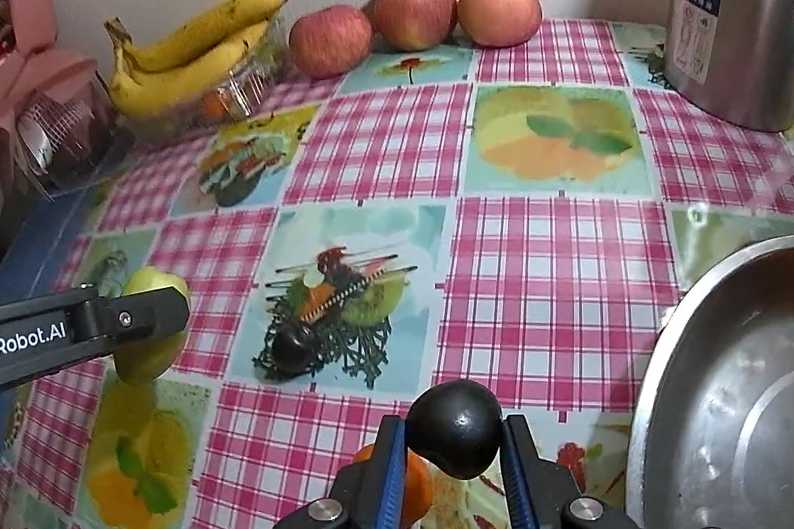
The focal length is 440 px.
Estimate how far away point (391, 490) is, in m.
0.085
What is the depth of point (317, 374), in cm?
21.8
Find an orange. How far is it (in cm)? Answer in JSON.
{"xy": [416, 489], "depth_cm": 16.5}
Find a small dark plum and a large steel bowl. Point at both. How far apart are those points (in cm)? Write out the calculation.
Small dark plum: pixel (456, 429), depth ≈ 11.5 cm
Large steel bowl: pixel (721, 397), depth ≈ 17.4 cm
Gap across the image ≈ 12.6 cm
Depth gap = 17.4 − 11.5 = 5.9 cm
Straight-line distance = √(gap across the image² + depth gap²) = √(12.6² + 5.9²) = 13.9 cm
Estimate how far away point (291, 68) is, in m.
0.386
